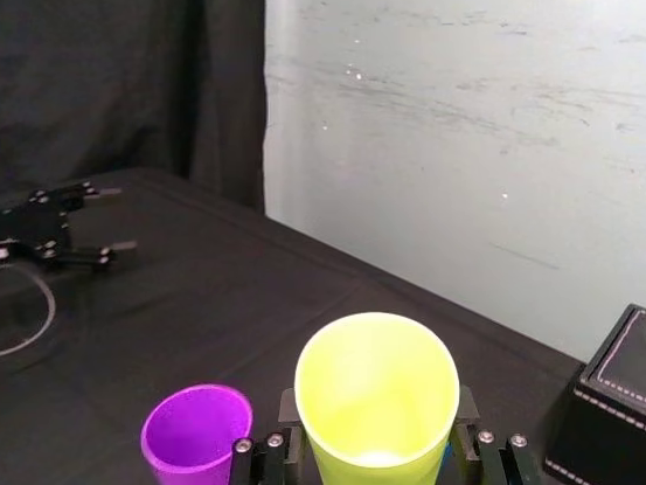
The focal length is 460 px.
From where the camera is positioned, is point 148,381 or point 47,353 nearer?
point 148,381

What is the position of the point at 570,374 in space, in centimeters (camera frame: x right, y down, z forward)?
(23.9, 12.7, 42.5)

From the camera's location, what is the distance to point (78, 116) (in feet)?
2.686

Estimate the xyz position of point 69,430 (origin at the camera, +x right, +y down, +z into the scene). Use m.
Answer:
(-0.202, 0.150, 0.370)

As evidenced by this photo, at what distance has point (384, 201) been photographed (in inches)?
35.29

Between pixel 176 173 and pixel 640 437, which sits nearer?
pixel 640 437

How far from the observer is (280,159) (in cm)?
108.1

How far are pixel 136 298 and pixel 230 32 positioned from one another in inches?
21.62

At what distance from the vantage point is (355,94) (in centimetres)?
86.4

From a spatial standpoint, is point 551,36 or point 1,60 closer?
point 551,36

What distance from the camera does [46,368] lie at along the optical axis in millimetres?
431

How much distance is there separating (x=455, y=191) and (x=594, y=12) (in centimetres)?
31.5

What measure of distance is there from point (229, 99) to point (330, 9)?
25.2 centimetres

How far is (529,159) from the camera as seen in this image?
66.8cm

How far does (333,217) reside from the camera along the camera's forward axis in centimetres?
101.5

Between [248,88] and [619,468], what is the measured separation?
0.816 meters

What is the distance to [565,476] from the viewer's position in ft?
1.056

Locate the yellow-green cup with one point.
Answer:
[377, 402]
